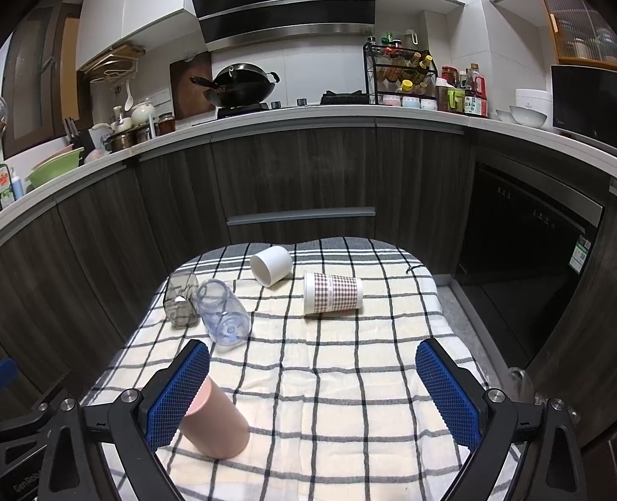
depth to the point at [342, 200]: 0.949 m
depth to the point at [119, 389]: 0.275 m
depth to the point at [196, 152]: 0.856 m
depth to the counter located at [267, 117]: 0.782 m
depth to the point at [255, 101]: 1.000 m
depth to the point at [342, 223]: 0.986 m
